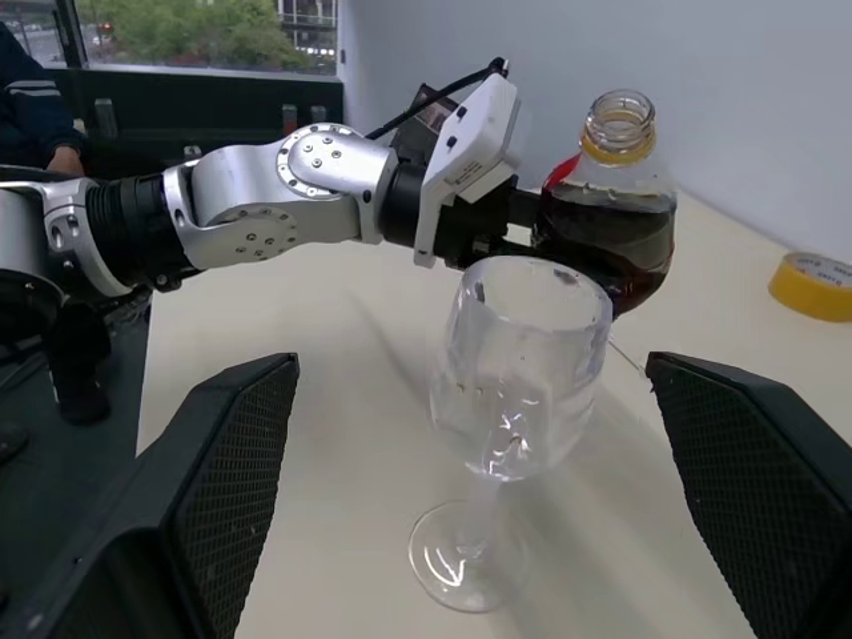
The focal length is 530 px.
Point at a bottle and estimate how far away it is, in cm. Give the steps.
Pixel: (605, 218)
Edge pixels: (561, 164), (672, 232)
Size in the image = sqrt((672 - 561)^2 + (232 - 164)^2) = 130 px
Actual size ≈ 6.4 cm
Depth = focal length * actual size / size in the image = 530 * 6.4 / 130 = 26.1 cm
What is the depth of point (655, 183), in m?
0.242
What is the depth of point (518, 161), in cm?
24.5
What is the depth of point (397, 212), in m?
0.298
